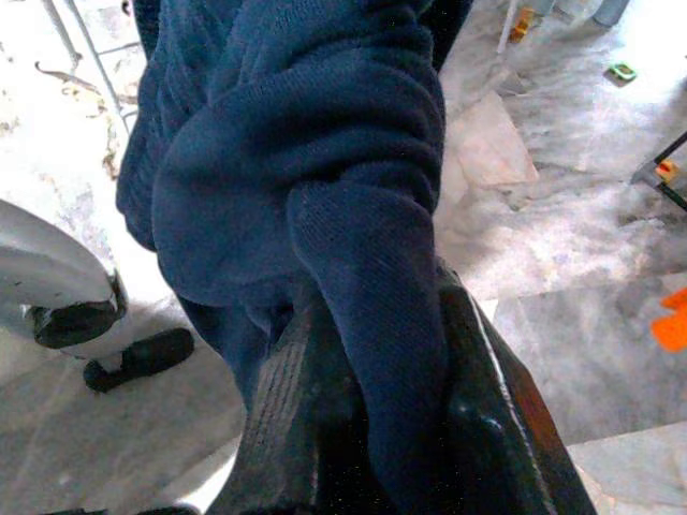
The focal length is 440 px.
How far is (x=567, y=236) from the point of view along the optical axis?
0.980m

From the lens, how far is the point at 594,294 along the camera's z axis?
916 mm

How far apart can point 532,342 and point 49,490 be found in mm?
872

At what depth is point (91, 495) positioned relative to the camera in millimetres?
675

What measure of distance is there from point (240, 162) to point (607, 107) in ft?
4.611

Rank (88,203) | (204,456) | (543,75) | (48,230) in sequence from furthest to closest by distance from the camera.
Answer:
(543,75)
(88,203)
(204,456)
(48,230)

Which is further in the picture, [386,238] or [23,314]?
[23,314]

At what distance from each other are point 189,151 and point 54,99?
4.297 ft

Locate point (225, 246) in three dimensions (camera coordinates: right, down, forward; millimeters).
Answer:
(-26, -2, 95)

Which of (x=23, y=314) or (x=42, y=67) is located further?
(x=42, y=67)

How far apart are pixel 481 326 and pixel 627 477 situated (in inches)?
36.00

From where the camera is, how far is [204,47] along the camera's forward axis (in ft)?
0.358

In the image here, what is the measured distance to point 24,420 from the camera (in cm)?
72.5

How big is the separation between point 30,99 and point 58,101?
0.068 metres

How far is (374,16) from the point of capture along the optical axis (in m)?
0.078

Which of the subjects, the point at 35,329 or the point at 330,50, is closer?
the point at 330,50

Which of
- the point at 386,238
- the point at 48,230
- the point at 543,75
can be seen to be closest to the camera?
the point at 386,238

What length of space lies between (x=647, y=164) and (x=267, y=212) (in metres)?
1.238

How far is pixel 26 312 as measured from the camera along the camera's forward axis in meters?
0.451

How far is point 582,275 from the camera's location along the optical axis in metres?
0.936

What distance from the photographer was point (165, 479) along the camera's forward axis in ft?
2.267

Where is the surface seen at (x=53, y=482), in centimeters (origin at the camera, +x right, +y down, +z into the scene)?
(-46.5, 36.2, 68.3)

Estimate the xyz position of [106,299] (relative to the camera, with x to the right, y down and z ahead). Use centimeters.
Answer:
(-27.6, 5.3, 49.5)
